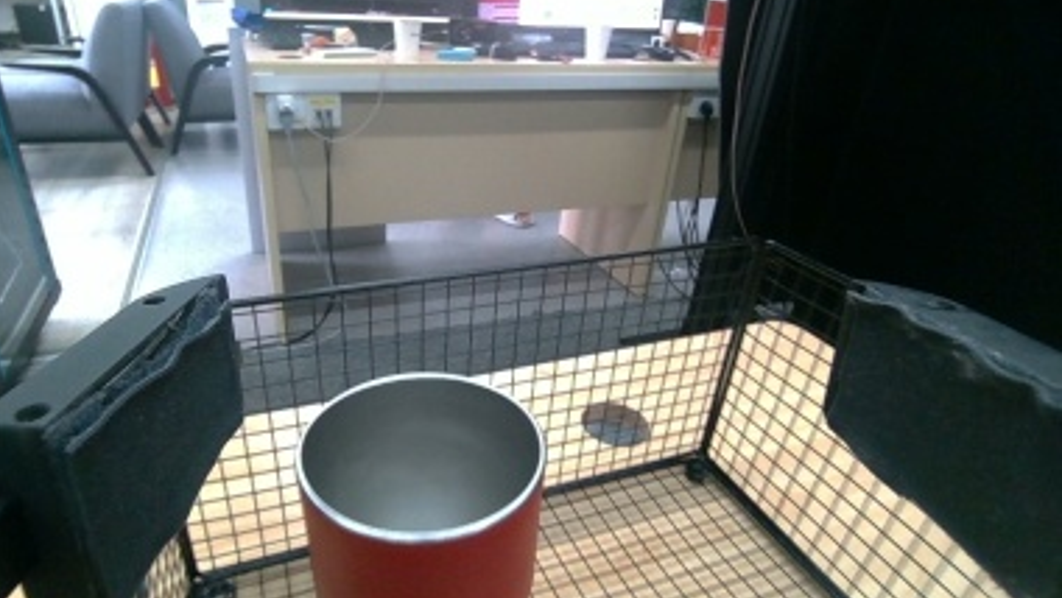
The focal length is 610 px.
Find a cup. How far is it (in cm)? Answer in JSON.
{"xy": [423, 512], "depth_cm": 25.4}
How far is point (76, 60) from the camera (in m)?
2.64
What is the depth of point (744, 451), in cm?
42.6
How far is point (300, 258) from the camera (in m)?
2.06
